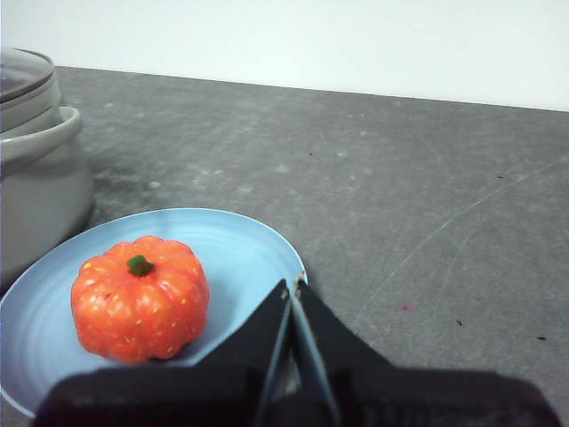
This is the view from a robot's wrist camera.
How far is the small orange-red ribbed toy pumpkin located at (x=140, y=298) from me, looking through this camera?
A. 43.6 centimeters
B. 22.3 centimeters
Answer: B. 22.3 centimeters
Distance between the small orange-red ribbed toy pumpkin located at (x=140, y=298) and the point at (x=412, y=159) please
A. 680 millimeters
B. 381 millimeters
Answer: B. 381 millimeters
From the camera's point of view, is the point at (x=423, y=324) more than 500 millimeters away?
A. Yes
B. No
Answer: B. No
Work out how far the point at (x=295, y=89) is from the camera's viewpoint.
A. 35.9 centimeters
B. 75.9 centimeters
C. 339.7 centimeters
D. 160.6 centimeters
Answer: B. 75.9 centimeters
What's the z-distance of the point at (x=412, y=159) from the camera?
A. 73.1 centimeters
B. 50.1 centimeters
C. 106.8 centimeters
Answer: B. 50.1 centimeters
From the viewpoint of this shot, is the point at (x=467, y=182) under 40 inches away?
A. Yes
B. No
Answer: A. Yes
